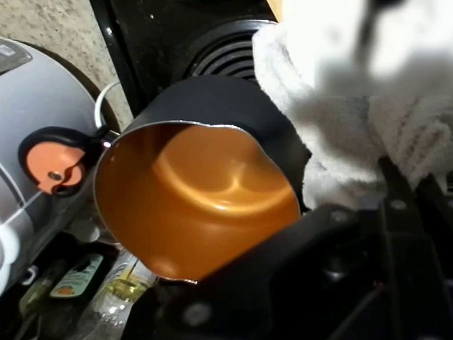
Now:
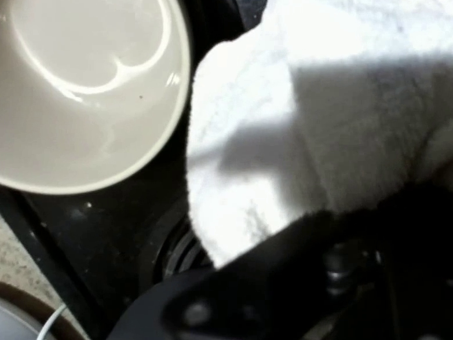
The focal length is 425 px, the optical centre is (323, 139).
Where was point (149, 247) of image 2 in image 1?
[184, 56]
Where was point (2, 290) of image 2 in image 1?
[68, 65]
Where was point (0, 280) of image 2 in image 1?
[65, 58]
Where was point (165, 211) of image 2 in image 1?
[201, 34]
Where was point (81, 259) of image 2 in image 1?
[137, 53]
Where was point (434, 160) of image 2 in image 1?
moved
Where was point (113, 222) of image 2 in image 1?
[164, 32]
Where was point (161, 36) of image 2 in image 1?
out of view
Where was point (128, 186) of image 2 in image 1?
[182, 11]
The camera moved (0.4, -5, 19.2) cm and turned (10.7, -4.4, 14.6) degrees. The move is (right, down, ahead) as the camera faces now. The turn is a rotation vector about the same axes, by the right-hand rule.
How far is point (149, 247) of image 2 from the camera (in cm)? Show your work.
Match in image 1: (184, 56)
Lens distortion: small
With the camera's turn undone = (184, 56) rotated by (-10.7, 4.4, -14.6) degrees = (215, 169)
Disparity in y = 169 - 247 = -78 px
Pixels from centre = 169 - 139 = 30 px
Depth = (focal length * move down - pixels from centre * move ahead) / disparity = (425 * (-5) - 30 * 19.2) / (-78) = (-2125 - 576) / (-78) = -2701 / (-78) = 34.6 cm
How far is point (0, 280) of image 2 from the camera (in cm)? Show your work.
Match in image 1: (65, 58)
Lens distortion: small
With the camera's turn undone = (65, 58) rotated by (-10.7, 4.4, -14.6) degrees = (107, 199)
Disparity in x = 107 - 0 = 107 px
Pixels from centre = 107 - 323 = -216 px
Depth = (focal length * move right - pixels from centre * move ahead) / disparity = (425 * 0.4 - (-216) * 19.2) / 107 = (170 - (-4147.2)) / 107 = 4317.2 / 107 = 40.3 cm
